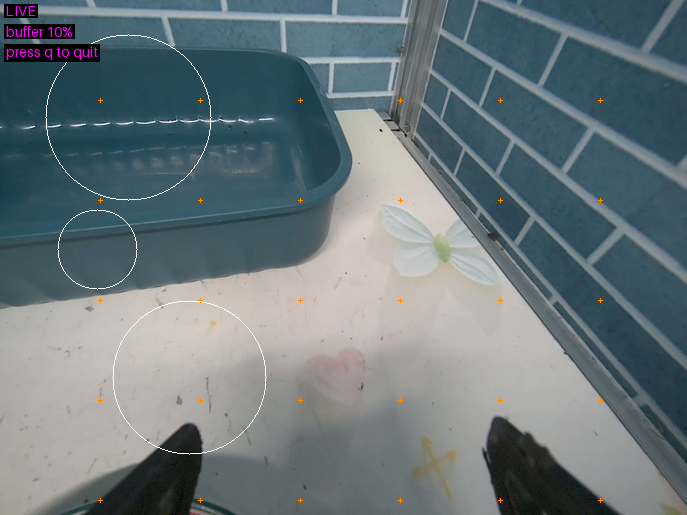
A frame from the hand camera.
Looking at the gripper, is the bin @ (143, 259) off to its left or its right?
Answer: left
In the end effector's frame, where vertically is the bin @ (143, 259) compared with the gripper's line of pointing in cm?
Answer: 1.5 cm up
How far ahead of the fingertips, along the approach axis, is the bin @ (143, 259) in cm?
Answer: 9.5 cm
